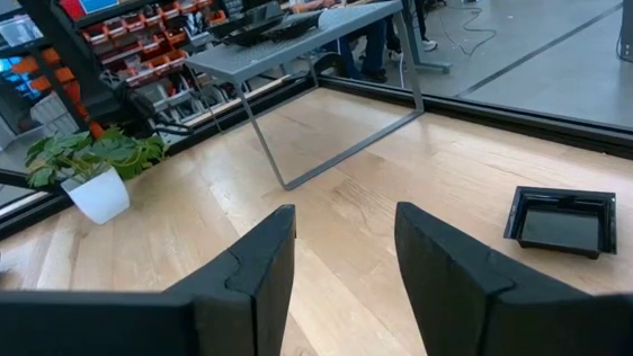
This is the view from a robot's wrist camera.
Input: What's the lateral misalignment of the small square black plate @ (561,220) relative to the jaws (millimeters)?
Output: 177 mm right
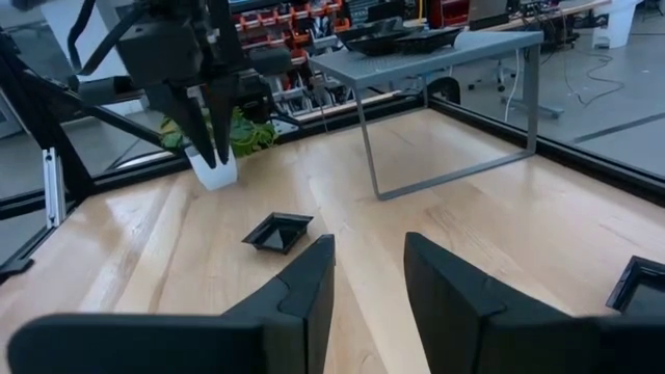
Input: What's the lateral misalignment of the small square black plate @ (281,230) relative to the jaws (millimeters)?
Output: 72 mm left
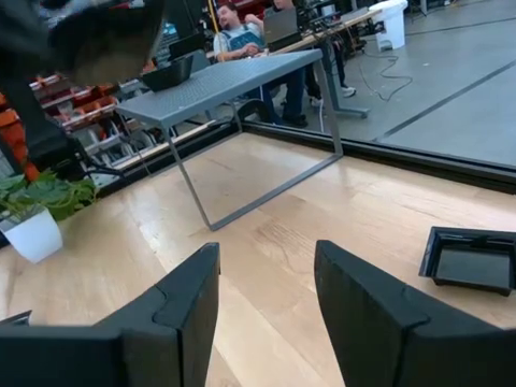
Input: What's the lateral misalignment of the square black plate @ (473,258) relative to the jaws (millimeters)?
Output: 177 mm right
